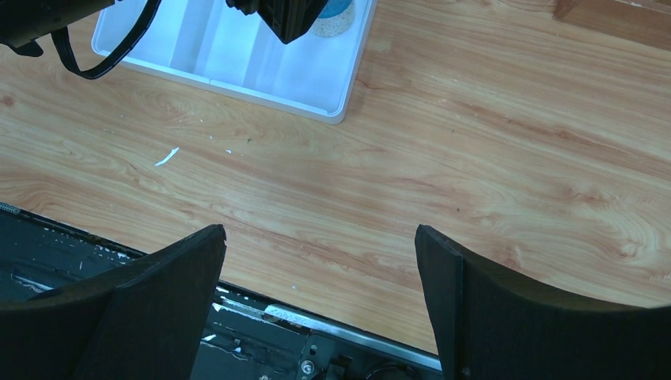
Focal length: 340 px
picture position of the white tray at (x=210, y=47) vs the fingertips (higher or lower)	higher
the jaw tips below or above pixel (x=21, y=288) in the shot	above
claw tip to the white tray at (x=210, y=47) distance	12.2 inches
